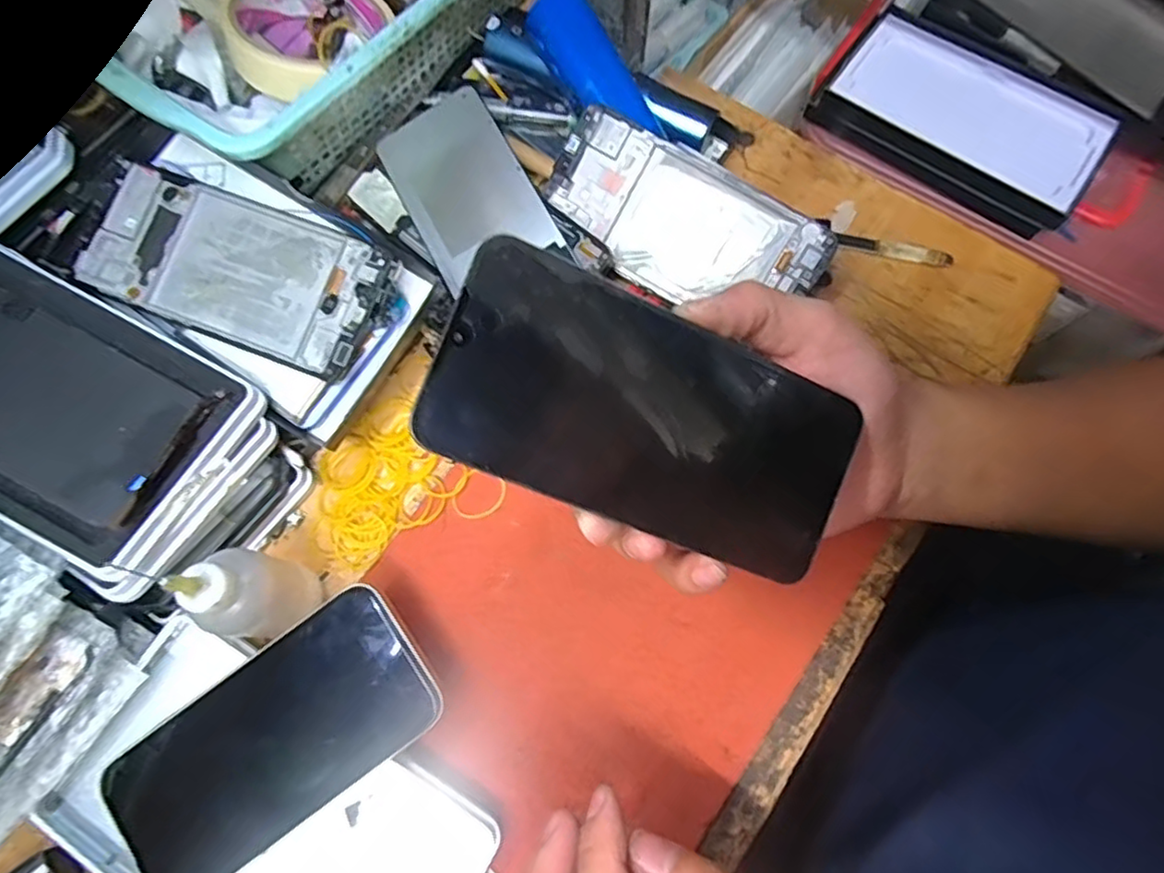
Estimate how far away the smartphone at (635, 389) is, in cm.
22.6
